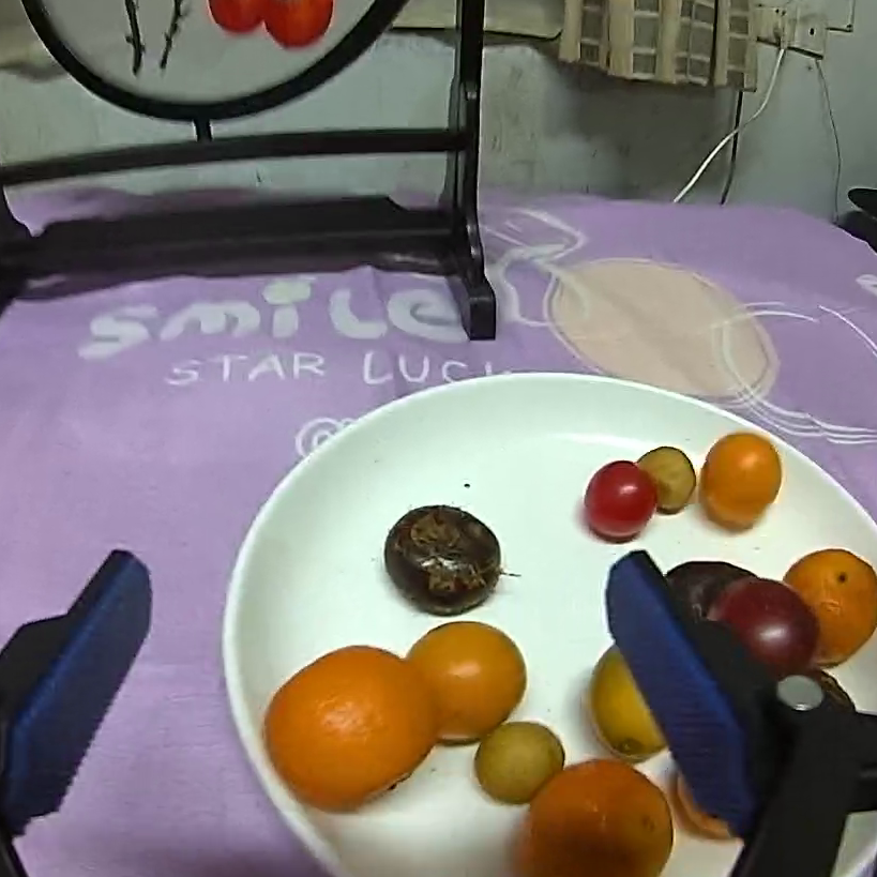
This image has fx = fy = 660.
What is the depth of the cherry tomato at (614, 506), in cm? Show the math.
Real span ~ 3.1 cm
Opposite edges: (594, 532), (643, 471)
Span in pixels = sqrt((643 - 594)**2 + (532 - 471)**2) = 78 px
Distance from the camera = focal length * real span / span in pixels = 660 * 3.1 / 78 = 26.2 cm
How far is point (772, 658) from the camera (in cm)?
15.1
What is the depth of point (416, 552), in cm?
22.4
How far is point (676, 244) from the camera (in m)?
0.485
